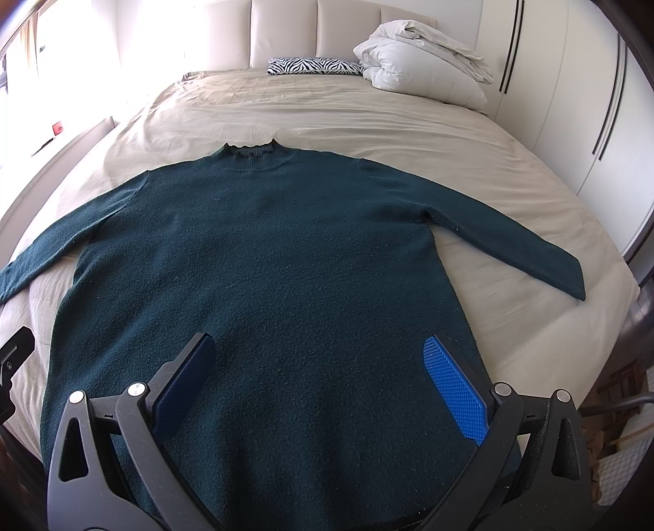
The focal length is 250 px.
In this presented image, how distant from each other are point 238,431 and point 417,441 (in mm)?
134

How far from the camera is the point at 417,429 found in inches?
6.05

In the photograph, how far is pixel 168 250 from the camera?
250 mm

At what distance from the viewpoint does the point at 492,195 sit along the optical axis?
0.41 m

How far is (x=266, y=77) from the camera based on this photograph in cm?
116.4

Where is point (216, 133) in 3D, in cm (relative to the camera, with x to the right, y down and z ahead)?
(-25.1, -30.4, 50.4)

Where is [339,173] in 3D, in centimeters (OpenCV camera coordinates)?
(2.6, -13.7, 37.2)

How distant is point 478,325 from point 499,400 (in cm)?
20.5

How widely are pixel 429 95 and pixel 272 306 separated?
127.8 centimetres

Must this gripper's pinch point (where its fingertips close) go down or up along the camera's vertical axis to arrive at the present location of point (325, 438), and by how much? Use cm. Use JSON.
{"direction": "down", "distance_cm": 8.9}

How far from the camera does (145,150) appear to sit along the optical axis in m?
0.46

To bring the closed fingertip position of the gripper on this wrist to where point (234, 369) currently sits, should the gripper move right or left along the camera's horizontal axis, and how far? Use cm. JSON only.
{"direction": "left", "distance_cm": 7.0}

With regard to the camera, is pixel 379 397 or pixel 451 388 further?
pixel 379 397

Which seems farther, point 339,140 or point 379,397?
point 339,140

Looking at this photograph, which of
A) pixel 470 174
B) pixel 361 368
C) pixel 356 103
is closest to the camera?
pixel 361 368

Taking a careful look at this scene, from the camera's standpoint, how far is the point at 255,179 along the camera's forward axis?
1.160ft

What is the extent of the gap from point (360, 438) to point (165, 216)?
0.33m

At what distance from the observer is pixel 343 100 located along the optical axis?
76.4cm

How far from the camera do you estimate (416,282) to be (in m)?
0.25

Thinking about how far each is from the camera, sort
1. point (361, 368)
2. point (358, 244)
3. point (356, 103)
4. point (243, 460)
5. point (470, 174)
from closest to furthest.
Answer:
point (243, 460), point (361, 368), point (358, 244), point (470, 174), point (356, 103)

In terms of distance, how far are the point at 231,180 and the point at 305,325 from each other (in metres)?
0.26

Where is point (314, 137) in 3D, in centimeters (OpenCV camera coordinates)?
(-1.7, -26.4, 49.0)

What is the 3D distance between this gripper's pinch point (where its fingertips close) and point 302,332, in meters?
0.08

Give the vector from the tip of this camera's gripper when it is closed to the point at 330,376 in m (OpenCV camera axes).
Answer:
(0.005, 0.051, 0.051)

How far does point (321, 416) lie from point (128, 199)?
0.40 m

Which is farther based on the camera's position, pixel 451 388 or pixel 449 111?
pixel 449 111

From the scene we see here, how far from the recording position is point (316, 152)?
0.42 metres
